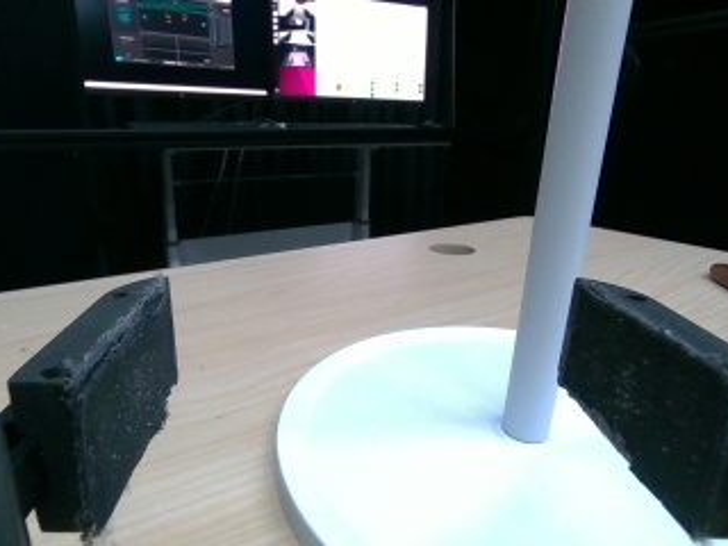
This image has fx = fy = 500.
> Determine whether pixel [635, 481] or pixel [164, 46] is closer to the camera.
pixel [635, 481]
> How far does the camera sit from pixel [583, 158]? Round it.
18cm
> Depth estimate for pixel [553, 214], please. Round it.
18cm
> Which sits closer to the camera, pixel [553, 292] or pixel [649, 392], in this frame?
pixel [649, 392]
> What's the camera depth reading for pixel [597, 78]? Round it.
17cm
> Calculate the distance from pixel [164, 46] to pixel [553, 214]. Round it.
82cm
